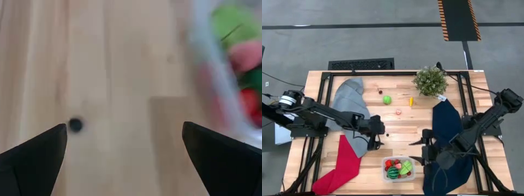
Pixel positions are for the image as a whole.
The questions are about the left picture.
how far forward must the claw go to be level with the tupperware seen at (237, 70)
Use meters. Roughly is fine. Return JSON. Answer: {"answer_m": 0.09}
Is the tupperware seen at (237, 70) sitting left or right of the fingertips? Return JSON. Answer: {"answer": "right"}
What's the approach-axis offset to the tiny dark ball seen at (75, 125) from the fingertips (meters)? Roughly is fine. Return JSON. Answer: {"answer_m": 0.06}
